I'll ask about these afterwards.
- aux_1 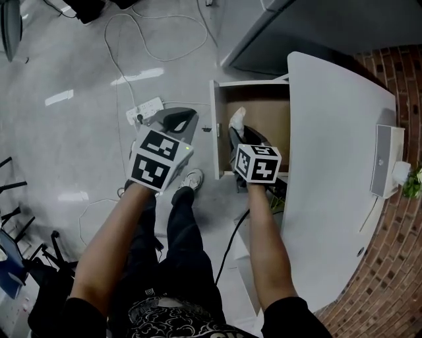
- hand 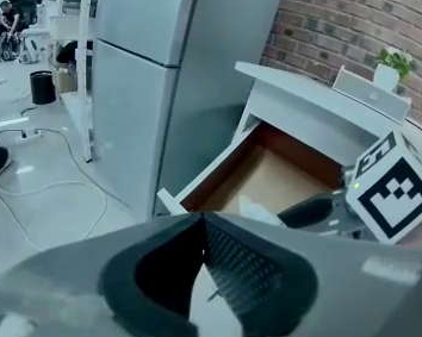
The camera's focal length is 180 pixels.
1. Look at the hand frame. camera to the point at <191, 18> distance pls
The depth is 30.2 cm.
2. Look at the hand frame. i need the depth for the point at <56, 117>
I'd estimate 102.6 cm.
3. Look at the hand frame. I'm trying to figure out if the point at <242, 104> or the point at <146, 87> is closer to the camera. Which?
The point at <146, 87>.
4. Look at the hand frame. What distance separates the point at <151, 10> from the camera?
Roughly 29.1 cm.
